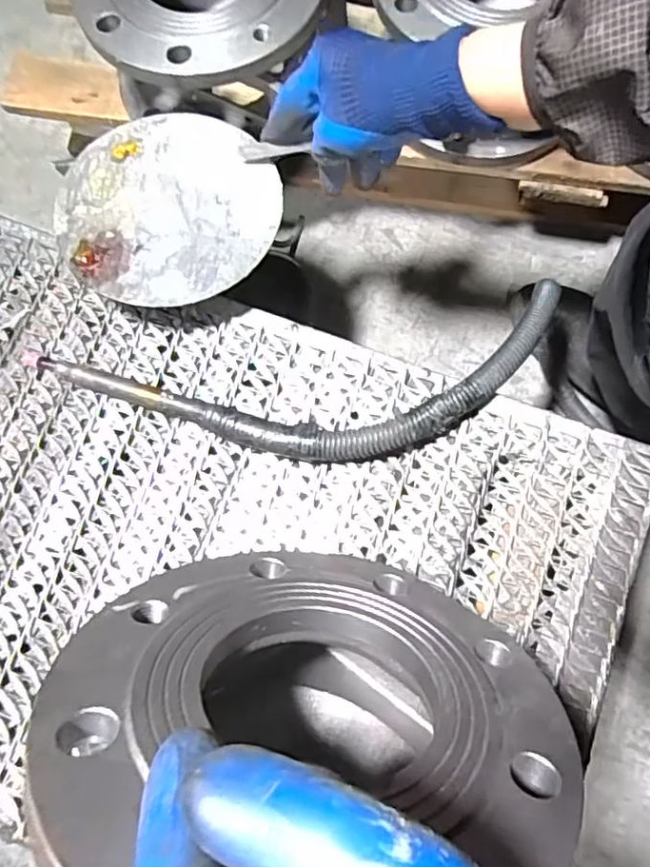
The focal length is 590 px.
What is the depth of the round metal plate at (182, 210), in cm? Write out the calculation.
Endpoints: (54, 210), (282, 210)
Physical size ≈ 17.3 cm
Apparent size = 282 − 54 = 228 px
Distance = focal length × physical size / apparent size = 590 × 17.3 / 228 = 44.8 cm
